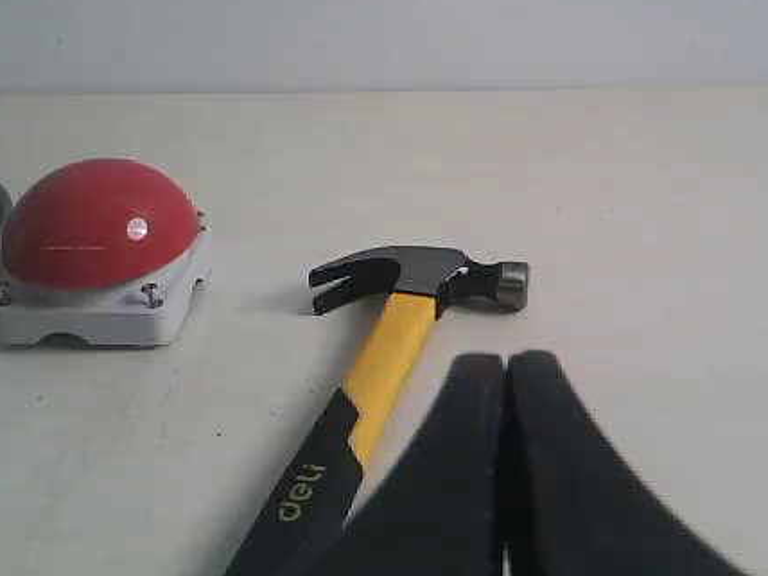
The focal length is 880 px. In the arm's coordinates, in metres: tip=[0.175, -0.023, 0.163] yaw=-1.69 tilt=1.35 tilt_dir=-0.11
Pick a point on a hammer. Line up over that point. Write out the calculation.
Hammer: pixel (397, 341)
Where the gripper would land: below the image
Gap right in the image ≈ -0.049 m
Gap up in the image ≈ 0.214 m
Image right, in the arm's axes = (cos(yaw), sin(yaw)) = (cos(-1.69), sin(-1.69)) = (-0.119, -0.993)
Image up, in the arm's axes = (-sin(yaw), cos(yaw)) = (0.993, -0.119)
Move = gap right * image right + gap up * image up = -0.049 * (-0.119, -0.993) + 0.214 * (0.993, -0.119) = (0.218, 0.023) m
Goal = tip + move = (0.175, -0.023) + (0.218, 0.023) = (0.393, 0.000) m
Distance to move = sqrt(0.218^2 + 0.023^2) = 0.219 m
Lined up before moving (within 0.02 m)? 0.219 >= 0.02, so no
